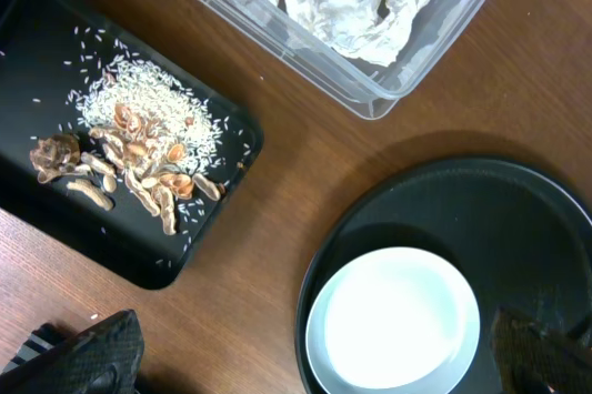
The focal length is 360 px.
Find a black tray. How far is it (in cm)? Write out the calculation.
Pixel: (19, 72)
Edges: (41, 229), (151, 49)
Apparent span = √((151 − 41)² + (229 − 49)²) = 211 px
Actual span ≈ 19.6 cm
Depth = focal length × actual span / apparent span = 360 × 19.6 / 211 = 33.4 cm
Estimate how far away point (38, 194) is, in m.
0.340
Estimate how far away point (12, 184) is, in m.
0.337
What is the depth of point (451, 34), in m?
0.367
